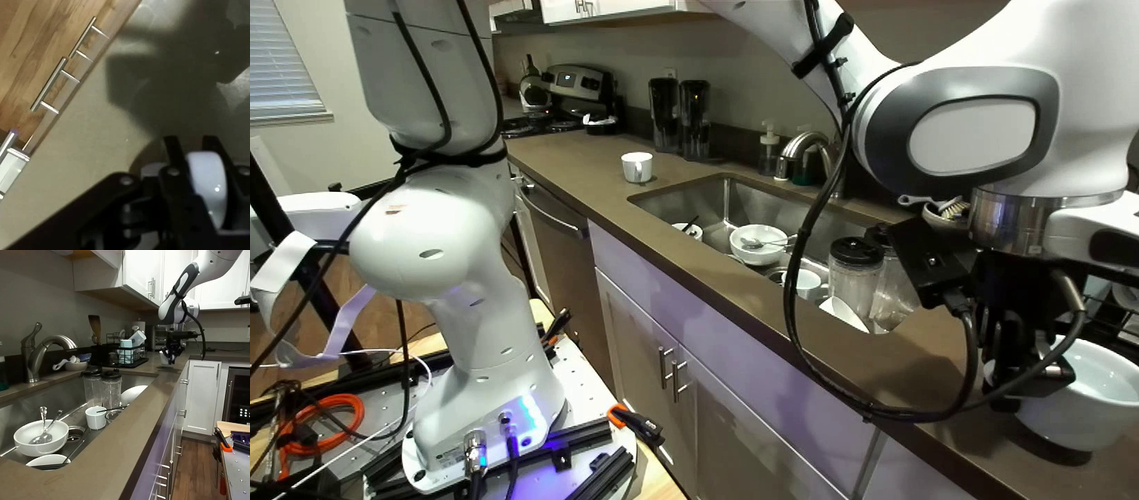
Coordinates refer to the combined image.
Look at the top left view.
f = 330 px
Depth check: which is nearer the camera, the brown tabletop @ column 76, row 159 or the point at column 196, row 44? the point at column 196, row 44
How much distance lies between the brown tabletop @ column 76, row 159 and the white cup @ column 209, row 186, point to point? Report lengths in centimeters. approximately 11.1 cm
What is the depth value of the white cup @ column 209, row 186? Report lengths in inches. approximately 5.0 in
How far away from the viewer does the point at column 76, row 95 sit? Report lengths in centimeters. approximately 19.4 cm
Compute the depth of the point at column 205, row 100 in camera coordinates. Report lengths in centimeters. approximately 18.8 cm
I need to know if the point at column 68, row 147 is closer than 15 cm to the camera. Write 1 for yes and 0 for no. 0
